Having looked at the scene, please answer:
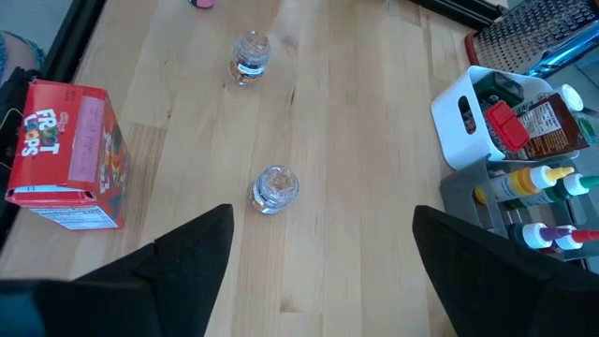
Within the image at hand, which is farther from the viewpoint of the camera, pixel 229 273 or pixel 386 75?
pixel 386 75

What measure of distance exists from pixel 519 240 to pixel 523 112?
20.2 cm

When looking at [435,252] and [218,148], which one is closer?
[435,252]

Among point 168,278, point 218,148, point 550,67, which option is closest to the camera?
point 168,278

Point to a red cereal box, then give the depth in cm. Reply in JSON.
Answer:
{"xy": [65, 154], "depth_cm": 17.0}

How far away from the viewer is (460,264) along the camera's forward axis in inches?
3.18

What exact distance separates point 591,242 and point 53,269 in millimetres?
627

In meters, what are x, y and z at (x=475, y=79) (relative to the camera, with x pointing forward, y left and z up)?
(0.444, -0.263, 0.129)

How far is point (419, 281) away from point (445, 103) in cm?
26.3

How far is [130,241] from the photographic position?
278 mm

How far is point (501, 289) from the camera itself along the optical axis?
0.067m

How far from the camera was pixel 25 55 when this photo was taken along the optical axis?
285 mm

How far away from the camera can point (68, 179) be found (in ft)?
0.548

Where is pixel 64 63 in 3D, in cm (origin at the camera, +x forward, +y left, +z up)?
(30.7, 23.8, 10.6)

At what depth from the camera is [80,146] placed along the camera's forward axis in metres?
0.176

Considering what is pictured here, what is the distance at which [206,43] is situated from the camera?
37.8cm

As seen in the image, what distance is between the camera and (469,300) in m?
0.078

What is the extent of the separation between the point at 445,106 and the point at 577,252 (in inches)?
10.60
